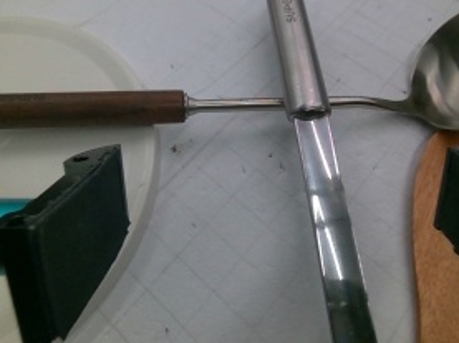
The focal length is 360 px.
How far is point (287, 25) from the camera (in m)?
0.199
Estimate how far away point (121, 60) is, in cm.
21.3
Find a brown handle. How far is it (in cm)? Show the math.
Position in the image: (88, 108)
Edges: (50, 94), (51, 127)
Size in the image = √((51 - 50)² + (127 - 94)²) = 33 px
True size ≈ 1.6 cm
Distance = focal length · true size / size in the image = 360 · 1.6 / 33 = 17.5 cm
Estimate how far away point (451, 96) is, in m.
0.194
